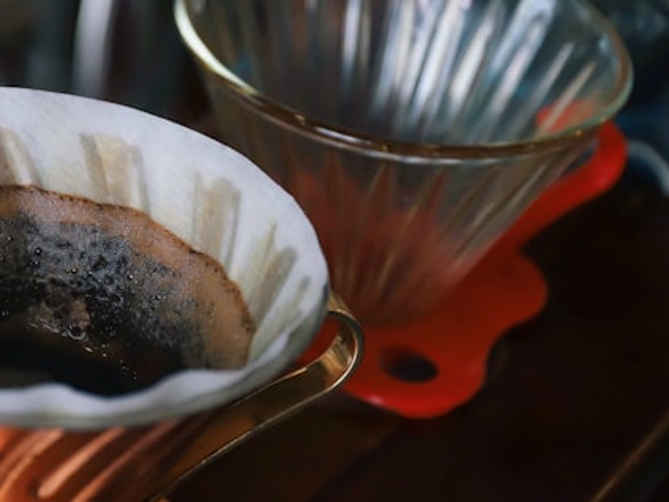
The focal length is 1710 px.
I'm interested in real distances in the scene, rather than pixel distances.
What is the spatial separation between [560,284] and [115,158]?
0.23 metres

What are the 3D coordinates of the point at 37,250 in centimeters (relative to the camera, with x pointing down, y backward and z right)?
(0, -38, -7)

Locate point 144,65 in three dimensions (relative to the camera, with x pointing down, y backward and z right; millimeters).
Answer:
(-112, -1032, -115)

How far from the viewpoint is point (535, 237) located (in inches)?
23.5

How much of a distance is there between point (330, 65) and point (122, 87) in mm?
525

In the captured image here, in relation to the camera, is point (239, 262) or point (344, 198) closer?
point (239, 262)

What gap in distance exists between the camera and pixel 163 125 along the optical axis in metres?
0.38

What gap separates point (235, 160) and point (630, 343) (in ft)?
0.74

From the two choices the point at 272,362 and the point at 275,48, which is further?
the point at 275,48

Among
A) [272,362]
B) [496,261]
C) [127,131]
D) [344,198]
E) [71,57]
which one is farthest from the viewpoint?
[71,57]

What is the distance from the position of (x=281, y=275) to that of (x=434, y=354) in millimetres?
163

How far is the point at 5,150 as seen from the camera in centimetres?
38

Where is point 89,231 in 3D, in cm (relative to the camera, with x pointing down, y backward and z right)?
(0, -38, -5)

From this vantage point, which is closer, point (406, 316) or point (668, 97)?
point (406, 316)

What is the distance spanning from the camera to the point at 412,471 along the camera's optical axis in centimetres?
48

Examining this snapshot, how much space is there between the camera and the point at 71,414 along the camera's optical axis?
12.2 inches

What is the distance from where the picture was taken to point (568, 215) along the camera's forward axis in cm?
61

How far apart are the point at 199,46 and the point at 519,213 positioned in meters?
0.11

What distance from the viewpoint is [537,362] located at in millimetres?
537

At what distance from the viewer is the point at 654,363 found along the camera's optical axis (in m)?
0.55

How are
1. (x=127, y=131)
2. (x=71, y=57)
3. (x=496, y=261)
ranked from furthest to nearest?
1. (x=71, y=57)
2. (x=496, y=261)
3. (x=127, y=131)

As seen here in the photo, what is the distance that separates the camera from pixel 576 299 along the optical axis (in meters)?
0.57

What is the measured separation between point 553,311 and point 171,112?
1.66 feet
